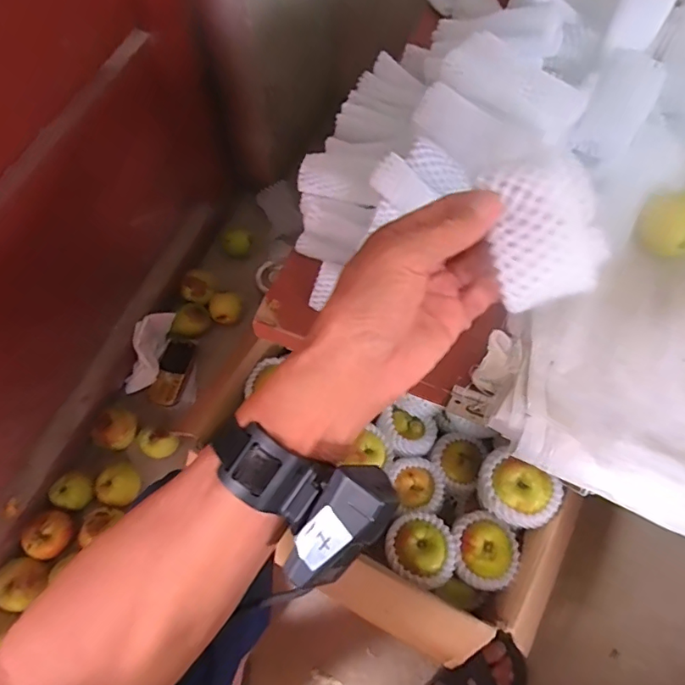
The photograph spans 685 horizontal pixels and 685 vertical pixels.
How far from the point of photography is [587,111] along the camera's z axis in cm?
51.1

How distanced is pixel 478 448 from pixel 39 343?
23.32 inches

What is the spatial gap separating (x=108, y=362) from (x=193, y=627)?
655 millimetres

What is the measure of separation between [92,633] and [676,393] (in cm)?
48.8

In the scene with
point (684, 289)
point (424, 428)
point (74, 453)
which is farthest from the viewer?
point (74, 453)

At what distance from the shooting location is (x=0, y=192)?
560 millimetres

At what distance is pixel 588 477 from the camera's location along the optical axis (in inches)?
16.34

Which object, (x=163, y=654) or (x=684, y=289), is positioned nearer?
(x=163, y=654)

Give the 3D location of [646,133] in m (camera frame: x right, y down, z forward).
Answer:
(0.318, -0.219, 0.535)

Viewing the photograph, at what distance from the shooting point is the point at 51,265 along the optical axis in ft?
2.06

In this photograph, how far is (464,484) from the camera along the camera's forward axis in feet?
2.11

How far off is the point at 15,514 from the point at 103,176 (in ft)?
1.62

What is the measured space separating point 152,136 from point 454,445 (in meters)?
0.60

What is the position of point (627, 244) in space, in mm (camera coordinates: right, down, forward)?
(294, -101, 527)

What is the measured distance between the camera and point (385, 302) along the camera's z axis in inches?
10.32

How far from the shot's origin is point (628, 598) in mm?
764

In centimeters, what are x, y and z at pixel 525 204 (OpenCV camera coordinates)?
(10.1, -7.6, 28.2)

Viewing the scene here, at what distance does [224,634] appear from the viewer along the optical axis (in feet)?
1.21

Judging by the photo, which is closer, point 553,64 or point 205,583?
point 205,583

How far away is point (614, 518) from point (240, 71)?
3.071 feet

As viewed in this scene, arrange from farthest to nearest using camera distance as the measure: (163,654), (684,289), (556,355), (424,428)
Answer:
(424,428) > (684,289) > (556,355) > (163,654)

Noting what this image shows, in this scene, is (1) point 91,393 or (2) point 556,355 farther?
(1) point 91,393

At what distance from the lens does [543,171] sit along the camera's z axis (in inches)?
10.95
